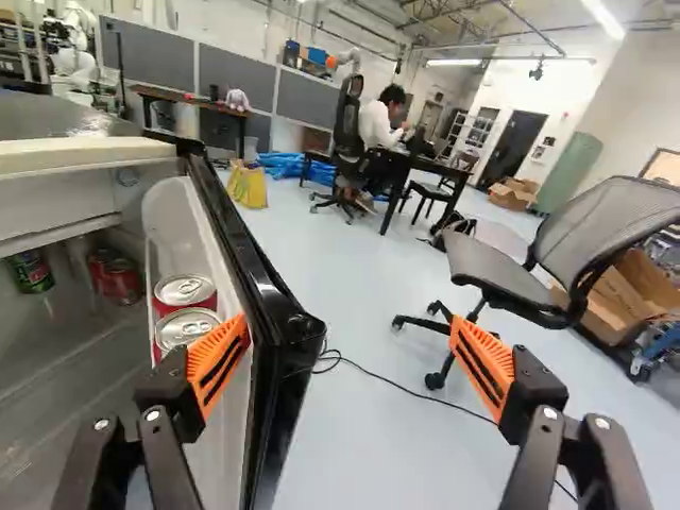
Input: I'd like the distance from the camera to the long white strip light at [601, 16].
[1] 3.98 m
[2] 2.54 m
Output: 1
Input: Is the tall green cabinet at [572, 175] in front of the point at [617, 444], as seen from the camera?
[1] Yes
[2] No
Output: 2
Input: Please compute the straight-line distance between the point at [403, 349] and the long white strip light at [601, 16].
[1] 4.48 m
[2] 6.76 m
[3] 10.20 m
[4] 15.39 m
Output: 2
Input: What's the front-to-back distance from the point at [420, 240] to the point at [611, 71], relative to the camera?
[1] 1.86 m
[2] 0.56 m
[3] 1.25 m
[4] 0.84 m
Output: 1
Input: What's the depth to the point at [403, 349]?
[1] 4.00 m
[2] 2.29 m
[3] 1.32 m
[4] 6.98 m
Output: 3
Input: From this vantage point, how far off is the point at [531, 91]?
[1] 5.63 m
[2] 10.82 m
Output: 1
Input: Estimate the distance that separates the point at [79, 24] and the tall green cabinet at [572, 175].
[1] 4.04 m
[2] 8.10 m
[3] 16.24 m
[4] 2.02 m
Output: 2
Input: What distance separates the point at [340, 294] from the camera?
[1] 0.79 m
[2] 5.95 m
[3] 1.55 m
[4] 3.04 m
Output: 3
